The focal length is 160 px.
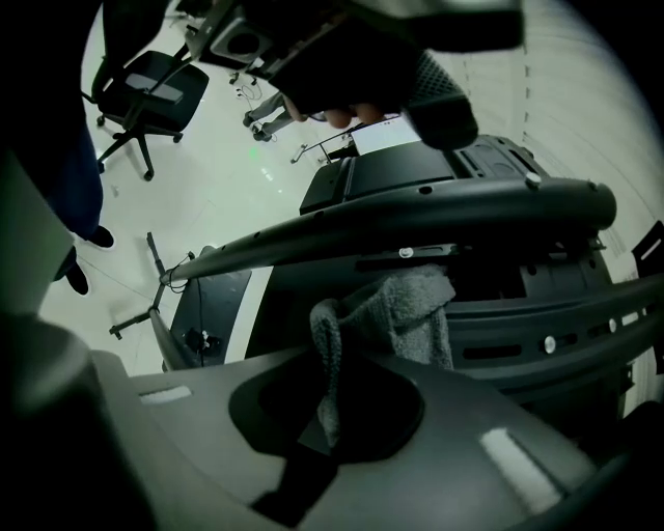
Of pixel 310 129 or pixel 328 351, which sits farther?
pixel 310 129

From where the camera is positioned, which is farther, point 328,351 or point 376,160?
point 376,160

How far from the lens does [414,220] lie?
10.2 centimetres

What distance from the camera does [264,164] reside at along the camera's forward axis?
1.529 m

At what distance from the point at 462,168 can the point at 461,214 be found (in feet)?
0.532

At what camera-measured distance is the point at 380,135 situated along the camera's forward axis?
165.9 cm

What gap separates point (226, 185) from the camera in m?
1.176

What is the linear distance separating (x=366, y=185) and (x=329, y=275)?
0.276 metres

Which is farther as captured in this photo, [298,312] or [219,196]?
[219,196]

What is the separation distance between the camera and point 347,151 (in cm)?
216.1

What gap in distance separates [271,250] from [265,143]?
2.137 m

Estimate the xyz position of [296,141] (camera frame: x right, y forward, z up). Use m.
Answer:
(-0.560, 2.007, 1.913)

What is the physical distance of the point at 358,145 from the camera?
1.825 metres

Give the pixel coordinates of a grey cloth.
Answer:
(399, 312)

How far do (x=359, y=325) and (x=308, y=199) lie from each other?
373 mm

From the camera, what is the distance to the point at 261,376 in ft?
0.186

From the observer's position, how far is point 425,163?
12.63 inches

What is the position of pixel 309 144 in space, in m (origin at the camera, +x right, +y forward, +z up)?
(-0.397, 2.301, 2.099)
